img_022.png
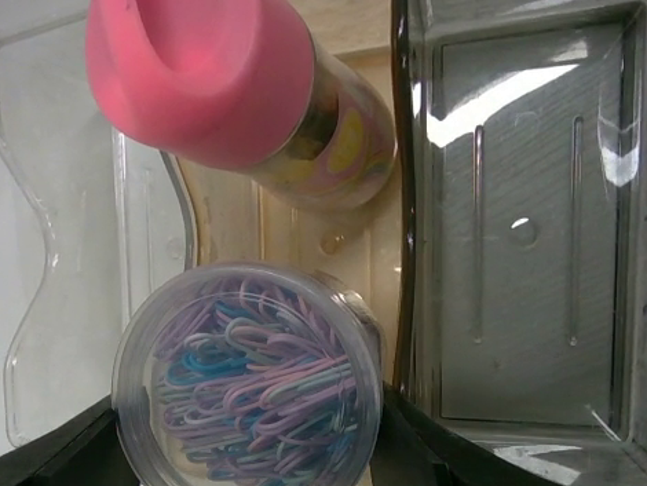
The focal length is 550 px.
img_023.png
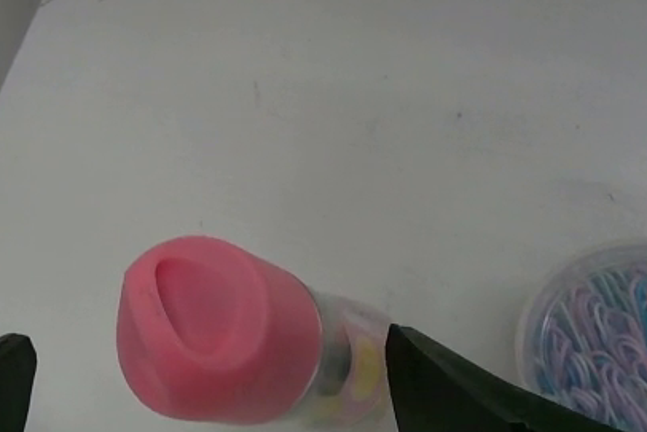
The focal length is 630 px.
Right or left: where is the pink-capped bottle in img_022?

Left.

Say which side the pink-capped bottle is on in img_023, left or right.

Left.

